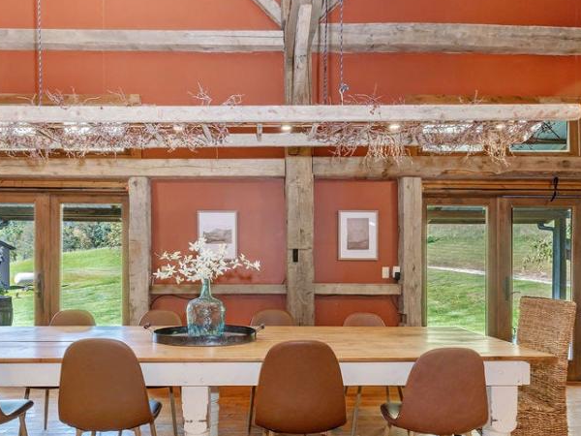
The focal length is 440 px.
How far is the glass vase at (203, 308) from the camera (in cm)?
294.9
